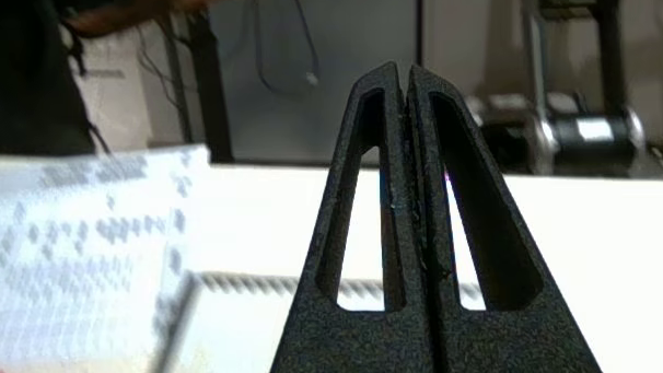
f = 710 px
Prompt: Estimate, in the real 3D scene, the distance from pixel 50,328 to pixel 576,73.
A. 1.60 meters
B. 0.83 meters
C. 3.11 meters
Response: A

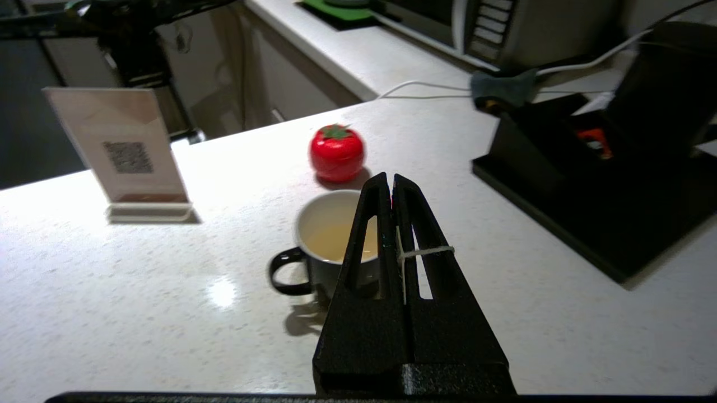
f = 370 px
Prompt: Estimate, in the real 3D scene, the distance from pixel 67,332 to pixel 10,181.
A. 6.82 meters
B. 3.37 meters
C. 0.82 meters
D. 1.67 meters
Response: D

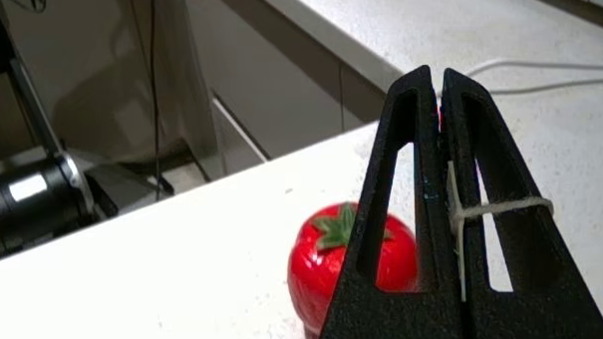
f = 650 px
Prompt: Estimate, in the real 3D scene, the distance from pixel 569,224 to pixel 107,191.
A. 1.21 meters
B. 3.37 meters
C. 5.63 meters
D. 2.02 meters
Response: A

